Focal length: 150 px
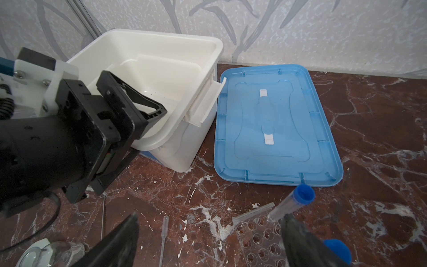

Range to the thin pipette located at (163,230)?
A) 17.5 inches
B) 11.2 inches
B
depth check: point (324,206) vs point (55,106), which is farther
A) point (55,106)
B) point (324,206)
B
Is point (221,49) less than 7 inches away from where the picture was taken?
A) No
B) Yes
A
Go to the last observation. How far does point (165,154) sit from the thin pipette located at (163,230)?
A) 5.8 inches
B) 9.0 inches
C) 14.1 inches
A
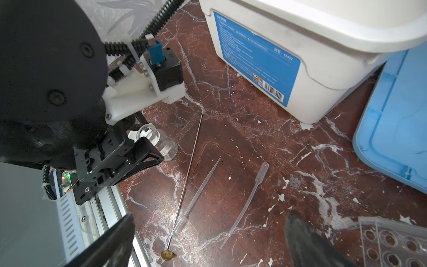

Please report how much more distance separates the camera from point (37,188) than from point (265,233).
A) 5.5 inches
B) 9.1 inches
A
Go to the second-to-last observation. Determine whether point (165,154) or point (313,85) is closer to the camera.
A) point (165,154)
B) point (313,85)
A
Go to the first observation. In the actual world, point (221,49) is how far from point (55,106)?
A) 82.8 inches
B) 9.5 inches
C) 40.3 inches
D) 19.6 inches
B
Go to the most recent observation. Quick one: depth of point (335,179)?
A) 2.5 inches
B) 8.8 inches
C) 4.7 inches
B
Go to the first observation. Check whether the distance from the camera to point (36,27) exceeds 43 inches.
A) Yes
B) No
B
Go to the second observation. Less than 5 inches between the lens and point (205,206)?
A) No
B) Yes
A
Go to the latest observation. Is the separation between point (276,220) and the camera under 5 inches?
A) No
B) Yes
A
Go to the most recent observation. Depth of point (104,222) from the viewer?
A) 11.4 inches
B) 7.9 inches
A
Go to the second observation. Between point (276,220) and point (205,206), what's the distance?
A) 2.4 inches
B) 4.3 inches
B
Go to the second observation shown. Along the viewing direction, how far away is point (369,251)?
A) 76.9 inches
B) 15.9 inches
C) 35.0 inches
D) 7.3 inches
D
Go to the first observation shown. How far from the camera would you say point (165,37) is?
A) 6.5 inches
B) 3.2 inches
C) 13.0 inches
C
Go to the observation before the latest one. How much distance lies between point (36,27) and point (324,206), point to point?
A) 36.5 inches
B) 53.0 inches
A
